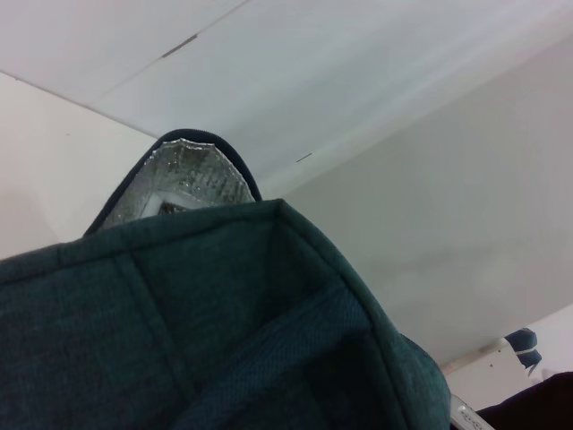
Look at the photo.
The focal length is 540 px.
> The point at [536, 363] farther than the point at [45, 193] by (metres)? Digits only.
1.02
> What distance separates the point at [81, 156] from the camera (metres)? Digits only.
0.52
> Say the depth of the point at [428, 150]. (Unit: metres) Digits only.
1.39
> Straight-line distance, the point at [397, 137] to the point at [81, 156] (metres)? Digits only.
1.01
> What is the distance between the camera and the point at [529, 123] (metres)? Digits only.
1.35
> From the camera's point of view, is the point at [28, 133] or the point at [397, 137] farther away?
point at [397, 137]
